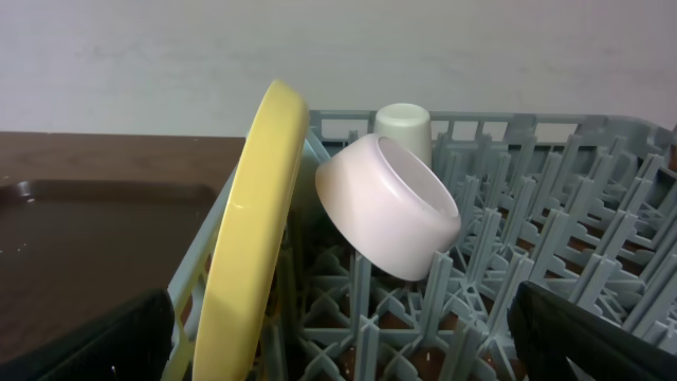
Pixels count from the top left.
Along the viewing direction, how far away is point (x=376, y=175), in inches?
8.8
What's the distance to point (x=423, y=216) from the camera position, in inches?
8.6
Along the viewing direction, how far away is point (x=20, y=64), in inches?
22.5
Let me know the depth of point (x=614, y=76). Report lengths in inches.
21.5
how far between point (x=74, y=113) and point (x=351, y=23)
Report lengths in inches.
20.3
